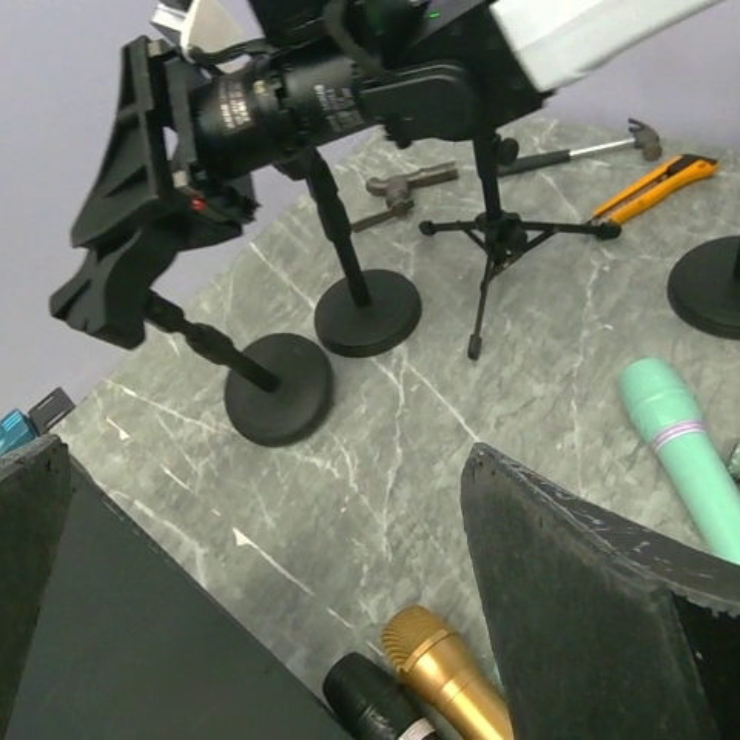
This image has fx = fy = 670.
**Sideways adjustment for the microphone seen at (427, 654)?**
91 millimeters right

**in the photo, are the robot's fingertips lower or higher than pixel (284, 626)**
Higher

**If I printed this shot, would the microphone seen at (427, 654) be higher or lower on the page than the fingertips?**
Lower

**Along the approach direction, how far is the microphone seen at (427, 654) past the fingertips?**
Around 47 millimeters

